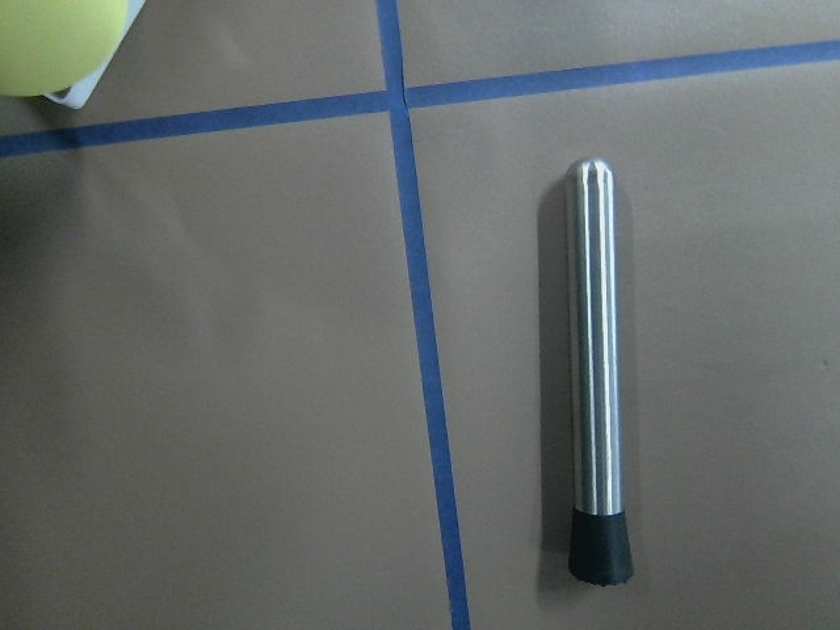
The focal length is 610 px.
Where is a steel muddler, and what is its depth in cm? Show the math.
Position in the image: (601, 381)
Opposite edges: (580, 162), (602, 586)
Apparent span = sqrt((602 - 580)**2 + (586 - 162)**2) = 425 px
Actual span ~ 20.8 cm
Distance = focal length * actual span / apparent span = 610 * 20.8 / 425 = 29.9 cm
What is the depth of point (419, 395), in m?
0.32
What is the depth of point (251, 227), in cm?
30.3
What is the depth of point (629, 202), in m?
0.31
